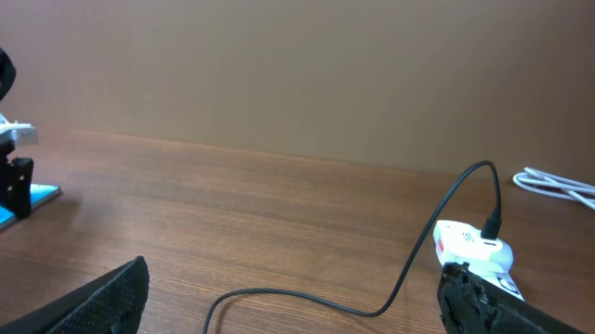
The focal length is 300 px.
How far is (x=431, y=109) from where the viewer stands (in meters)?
0.54

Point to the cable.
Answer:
(403, 276)

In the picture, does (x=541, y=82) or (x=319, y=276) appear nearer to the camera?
(x=319, y=276)

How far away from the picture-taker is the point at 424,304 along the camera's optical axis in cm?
31.0

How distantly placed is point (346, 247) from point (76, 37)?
2.183 feet

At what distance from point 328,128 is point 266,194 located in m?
0.20

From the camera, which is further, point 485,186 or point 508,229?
point 485,186

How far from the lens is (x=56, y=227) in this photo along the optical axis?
1.267 feet

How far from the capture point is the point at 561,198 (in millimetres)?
523

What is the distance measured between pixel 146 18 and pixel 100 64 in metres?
0.15

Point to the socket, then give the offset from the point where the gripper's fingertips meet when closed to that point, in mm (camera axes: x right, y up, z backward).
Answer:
(469,246), offset (183, -49, -218)

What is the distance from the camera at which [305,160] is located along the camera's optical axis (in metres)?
0.61

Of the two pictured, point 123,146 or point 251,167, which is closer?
point 251,167

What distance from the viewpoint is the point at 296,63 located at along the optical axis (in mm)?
550

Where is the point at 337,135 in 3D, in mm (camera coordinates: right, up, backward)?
(85, 60, -596)

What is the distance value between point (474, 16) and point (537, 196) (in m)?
0.33

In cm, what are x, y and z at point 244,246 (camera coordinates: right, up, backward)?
(-6.2, -10.0, -37.5)

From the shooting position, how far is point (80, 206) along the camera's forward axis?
1.412ft

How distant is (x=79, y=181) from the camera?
491mm
